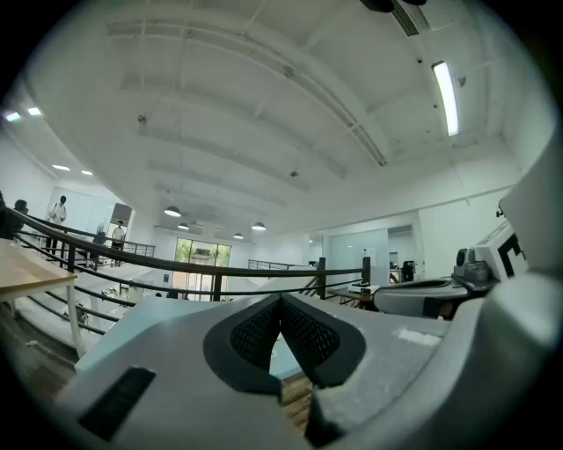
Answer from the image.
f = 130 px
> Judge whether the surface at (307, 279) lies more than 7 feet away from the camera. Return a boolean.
True
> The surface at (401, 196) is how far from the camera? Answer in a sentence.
The depth is 8.1 feet.
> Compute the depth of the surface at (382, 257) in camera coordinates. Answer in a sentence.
That's 13.1 feet.
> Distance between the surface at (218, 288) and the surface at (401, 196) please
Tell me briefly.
Roughly 12.7 feet.
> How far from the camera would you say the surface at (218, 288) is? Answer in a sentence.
I'd say 3.4 feet.
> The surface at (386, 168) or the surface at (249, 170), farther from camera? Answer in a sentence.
It would be the surface at (249, 170).
